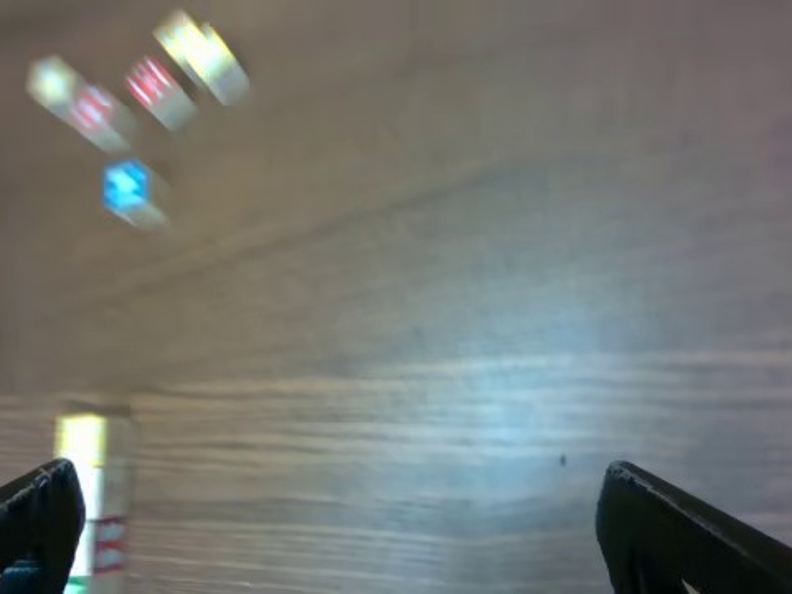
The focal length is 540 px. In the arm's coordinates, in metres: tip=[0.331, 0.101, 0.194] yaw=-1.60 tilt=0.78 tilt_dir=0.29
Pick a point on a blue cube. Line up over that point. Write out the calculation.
Blue cube: at (127, 187)
Where the gripper would land: (453, 471)
Gap right in the image ≈ -0.216 m
Gap up in the image ≈ 0.192 m
Image right, in the arm's axes = (cos(yaw), sin(yaw)) = (cos(-1.60), sin(-1.60)) = (-0.029, -1.000)
Image up, in the arm's axes = (-sin(yaw), cos(yaw)) = (1.000, -0.029)
Move = gap right * image right + gap up * image up = -0.216 * (-0.029, -1.000) + 0.192 * (1.000, -0.029) = (0.198, 0.210) m
New position = tip + move = (0.331, 0.101) + (0.198, 0.210) = (0.529, 0.311) m
Distance to move = sqrt(0.198^2 + 0.210^2) = 0.289 m
Lined up before the move (within 0.02 m)? 0.289 >= 0.02, so no
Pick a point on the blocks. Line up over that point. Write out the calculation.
Blocks: at (91, 471)
Where the gripper would land: (453, 471)
Gap right in the image ≈ -0.213 m
Gap up in the image ≈ -0.002 m
Image right, in the arm's axes = (cos(yaw), sin(yaw)) = (cos(-1.60), sin(-1.60)) = (-0.029, -1.000)
Image up, in the arm's axes = (-sin(yaw), cos(yaw)) = (1.000, -0.029)
Move = gap right * image right + gap up * image up = -0.213 * (-0.029, -1.000) + (-0.002) * (1.000, -0.029) = (0.004, 0.213) m
New position = tip + move = (0.331, 0.101) + (0.004, 0.213) = (0.335, 0.314) m
Distance to move = sqrt(0.004^2 + 0.213^2) = 0.213 m
Lined up before the move (within 0.02 m)? 0.213 >= 0.02, so no
